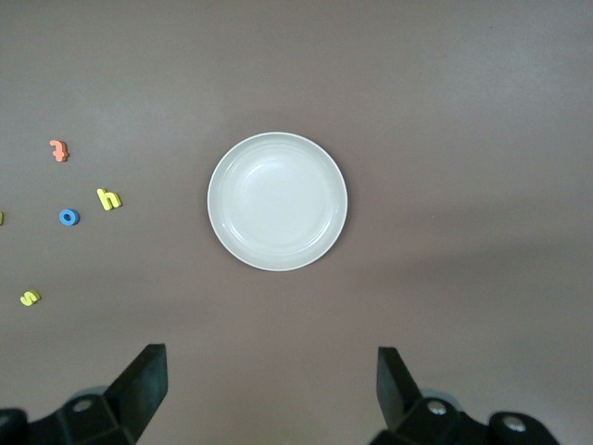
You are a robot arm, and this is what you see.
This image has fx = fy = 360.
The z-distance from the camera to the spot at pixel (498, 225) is 52.1 centimetres.
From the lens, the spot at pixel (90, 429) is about 9.2 centimetres away.
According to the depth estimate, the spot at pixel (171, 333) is 57.4 centimetres from the camera.
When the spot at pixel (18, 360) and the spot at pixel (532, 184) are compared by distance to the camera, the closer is the spot at pixel (532, 184).
